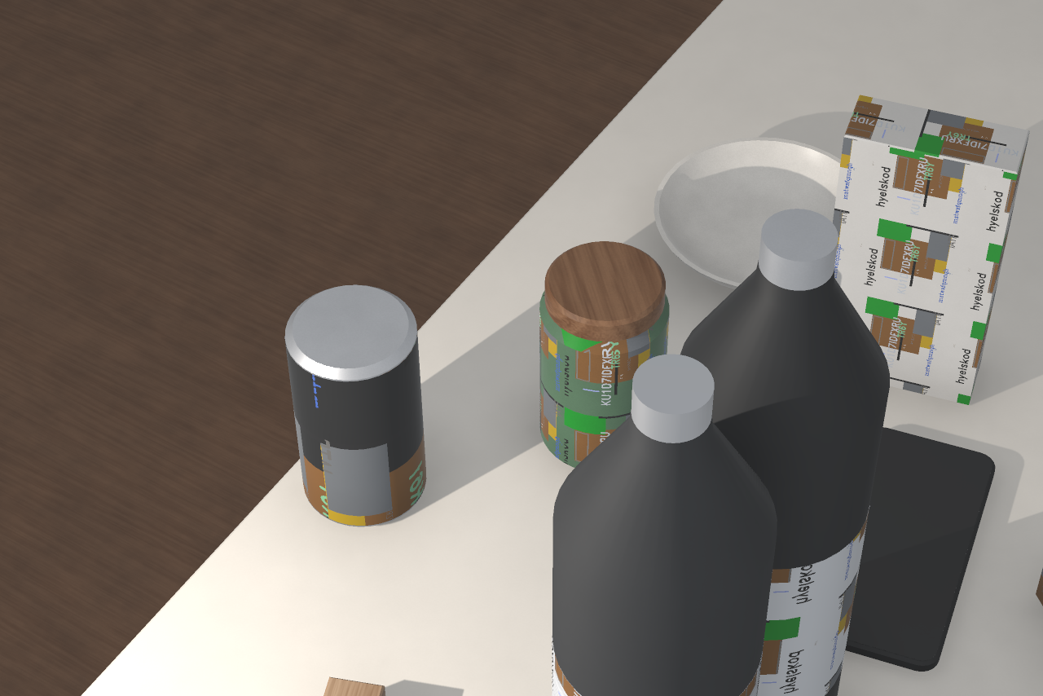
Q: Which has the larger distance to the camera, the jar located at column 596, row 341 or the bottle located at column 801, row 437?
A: The jar.
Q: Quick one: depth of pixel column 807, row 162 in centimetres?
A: About 131.4 cm.
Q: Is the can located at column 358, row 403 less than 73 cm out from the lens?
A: No
